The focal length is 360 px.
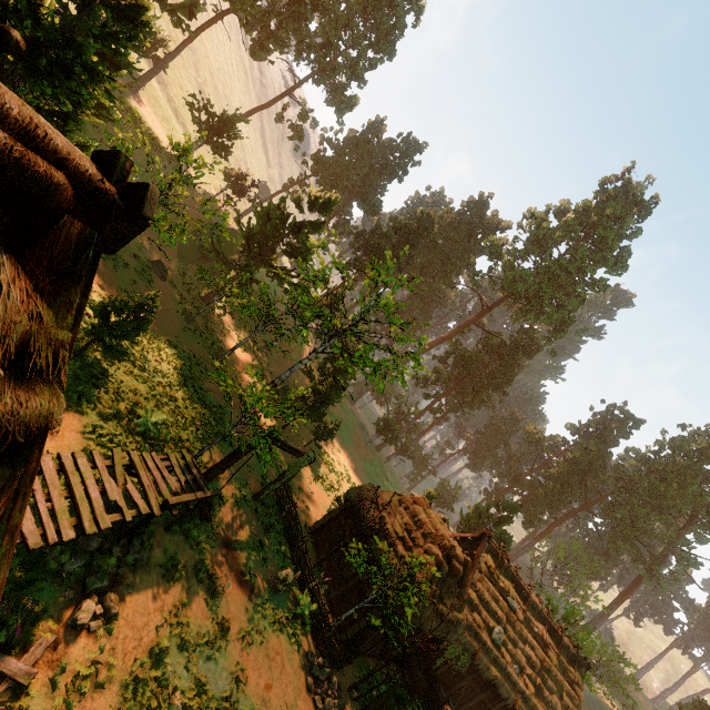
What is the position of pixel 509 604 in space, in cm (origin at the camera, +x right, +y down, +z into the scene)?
(986, 1586, 2261)

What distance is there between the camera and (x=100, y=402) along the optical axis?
467 inches

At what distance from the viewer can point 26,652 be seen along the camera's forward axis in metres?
6.67

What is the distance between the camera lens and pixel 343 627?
1652 cm

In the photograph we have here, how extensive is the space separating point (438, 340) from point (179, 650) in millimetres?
50315

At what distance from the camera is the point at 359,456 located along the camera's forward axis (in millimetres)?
44938

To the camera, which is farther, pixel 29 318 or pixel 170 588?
pixel 170 588

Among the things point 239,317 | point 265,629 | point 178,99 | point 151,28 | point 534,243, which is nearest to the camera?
point 265,629

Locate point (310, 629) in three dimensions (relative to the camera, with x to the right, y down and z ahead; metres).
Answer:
(-1.80, 11.02, 14.24)

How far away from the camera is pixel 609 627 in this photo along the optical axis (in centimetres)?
7844

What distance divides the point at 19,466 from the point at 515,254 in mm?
58572

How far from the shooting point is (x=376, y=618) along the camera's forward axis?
14.3 meters

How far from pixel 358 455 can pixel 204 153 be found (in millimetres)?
44410

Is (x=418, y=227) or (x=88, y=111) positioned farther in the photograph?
(x=418, y=227)

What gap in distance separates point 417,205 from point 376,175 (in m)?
18.1

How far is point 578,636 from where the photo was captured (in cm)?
2830

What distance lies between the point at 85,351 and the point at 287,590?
12575 millimetres

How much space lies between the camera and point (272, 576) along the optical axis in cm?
1445

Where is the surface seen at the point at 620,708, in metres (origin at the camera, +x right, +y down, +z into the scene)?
(44.11, 58.66, 58.94)

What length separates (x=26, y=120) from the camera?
2.57m

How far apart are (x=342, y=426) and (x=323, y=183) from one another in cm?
3230

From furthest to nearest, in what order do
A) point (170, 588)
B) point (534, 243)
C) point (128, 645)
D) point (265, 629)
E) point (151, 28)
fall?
1. point (534, 243)
2. point (151, 28)
3. point (265, 629)
4. point (170, 588)
5. point (128, 645)

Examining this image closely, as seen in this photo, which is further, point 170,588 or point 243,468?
point 243,468
